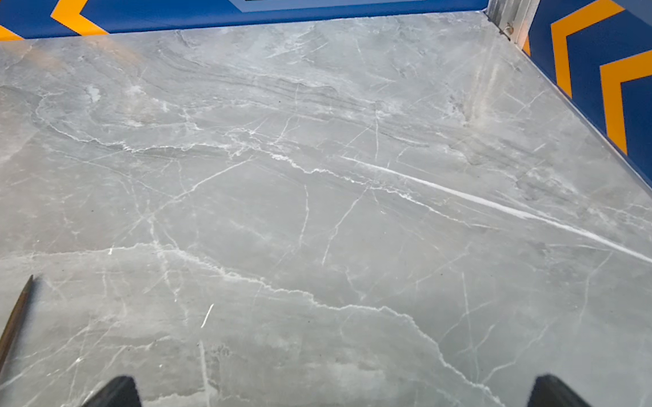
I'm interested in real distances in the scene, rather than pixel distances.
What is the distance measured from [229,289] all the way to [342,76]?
0.662 ft

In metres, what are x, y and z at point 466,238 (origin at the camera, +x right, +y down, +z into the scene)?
(0.082, 0.019, 0.222)

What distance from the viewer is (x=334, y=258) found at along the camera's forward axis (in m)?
0.21

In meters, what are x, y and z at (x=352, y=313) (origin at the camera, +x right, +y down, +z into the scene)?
(0.014, 0.051, 0.196)

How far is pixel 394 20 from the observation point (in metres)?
0.40

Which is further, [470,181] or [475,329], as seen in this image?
[470,181]

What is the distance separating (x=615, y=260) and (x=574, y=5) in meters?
0.27

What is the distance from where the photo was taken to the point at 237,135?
282 millimetres

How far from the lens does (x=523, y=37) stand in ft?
1.45

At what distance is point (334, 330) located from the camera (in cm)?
19.0

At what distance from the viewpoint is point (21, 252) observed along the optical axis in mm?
221

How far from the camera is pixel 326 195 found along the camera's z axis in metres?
0.24

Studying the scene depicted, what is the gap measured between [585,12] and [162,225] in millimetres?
407

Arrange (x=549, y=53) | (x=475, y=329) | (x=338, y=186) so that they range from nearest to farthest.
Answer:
(x=475, y=329), (x=338, y=186), (x=549, y=53)

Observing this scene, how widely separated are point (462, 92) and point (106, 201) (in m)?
0.27

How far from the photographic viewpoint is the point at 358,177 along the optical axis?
0.833ft

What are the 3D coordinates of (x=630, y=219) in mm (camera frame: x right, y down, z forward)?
(187, 9, 228)

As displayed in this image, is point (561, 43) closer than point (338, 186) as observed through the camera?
No

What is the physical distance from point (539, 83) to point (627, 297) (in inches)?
7.59

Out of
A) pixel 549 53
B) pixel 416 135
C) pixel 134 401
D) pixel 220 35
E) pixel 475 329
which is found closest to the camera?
pixel 134 401

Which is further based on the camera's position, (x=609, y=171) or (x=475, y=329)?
(x=609, y=171)

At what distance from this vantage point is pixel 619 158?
262mm

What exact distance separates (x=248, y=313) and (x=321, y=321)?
0.119ft
